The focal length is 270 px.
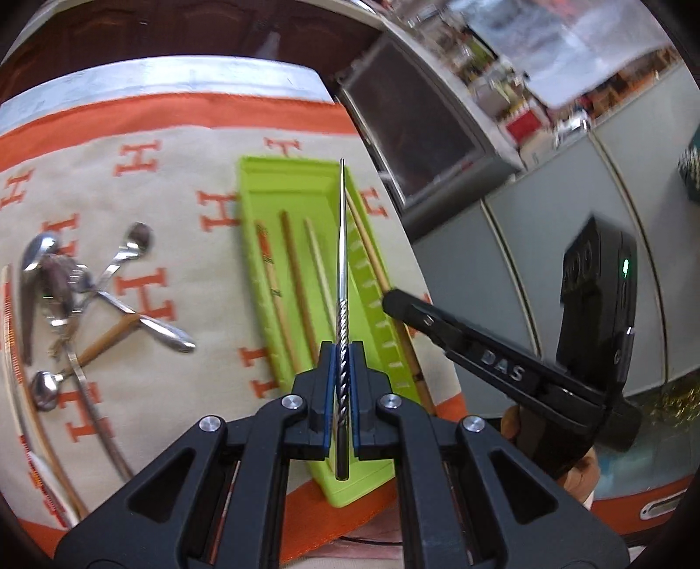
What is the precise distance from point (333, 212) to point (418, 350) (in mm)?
179

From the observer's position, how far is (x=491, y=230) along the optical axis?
558mm

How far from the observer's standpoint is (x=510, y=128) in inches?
22.39

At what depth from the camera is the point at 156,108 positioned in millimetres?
218

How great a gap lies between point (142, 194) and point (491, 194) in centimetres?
71.7

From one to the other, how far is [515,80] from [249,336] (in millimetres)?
951

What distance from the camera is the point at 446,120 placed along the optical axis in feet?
1.872

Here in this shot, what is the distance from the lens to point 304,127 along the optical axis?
327 mm

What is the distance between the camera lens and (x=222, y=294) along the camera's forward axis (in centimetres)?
20.5

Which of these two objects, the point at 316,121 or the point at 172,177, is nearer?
the point at 172,177

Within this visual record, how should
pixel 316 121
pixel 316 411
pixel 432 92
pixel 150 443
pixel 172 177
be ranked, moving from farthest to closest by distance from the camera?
pixel 432 92
pixel 316 121
pixel 172 177
pixel 150 443
pixel 316 411

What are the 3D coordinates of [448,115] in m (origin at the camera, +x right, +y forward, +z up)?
(0.269, 0.562, 0.408)

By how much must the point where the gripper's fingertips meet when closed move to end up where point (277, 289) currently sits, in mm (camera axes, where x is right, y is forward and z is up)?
(-57, 98, 23)

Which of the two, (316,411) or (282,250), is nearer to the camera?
(316,411)

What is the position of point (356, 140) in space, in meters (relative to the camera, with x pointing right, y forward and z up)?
(0.019, 0.364, 0.200)

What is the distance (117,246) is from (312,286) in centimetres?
18.4

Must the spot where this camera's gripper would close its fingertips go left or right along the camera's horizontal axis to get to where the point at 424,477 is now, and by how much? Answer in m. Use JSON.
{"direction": "right", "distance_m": 0.019}

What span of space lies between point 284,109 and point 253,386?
347mm

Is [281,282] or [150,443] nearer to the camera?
[150,443]

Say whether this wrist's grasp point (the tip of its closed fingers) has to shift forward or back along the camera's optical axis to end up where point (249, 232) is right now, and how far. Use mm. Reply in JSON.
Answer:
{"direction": "forward", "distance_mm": 59}

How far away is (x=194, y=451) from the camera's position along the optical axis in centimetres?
5.2

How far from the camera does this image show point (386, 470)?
0.178 metres

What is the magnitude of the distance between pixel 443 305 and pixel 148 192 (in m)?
0.695

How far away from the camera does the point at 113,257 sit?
16.2 centimetres

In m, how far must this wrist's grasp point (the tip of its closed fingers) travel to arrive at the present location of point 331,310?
0.117

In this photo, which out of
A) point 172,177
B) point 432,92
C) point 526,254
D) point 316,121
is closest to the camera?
point 172,177

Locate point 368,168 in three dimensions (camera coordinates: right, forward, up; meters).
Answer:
(0.034, 0.350, 0.148)
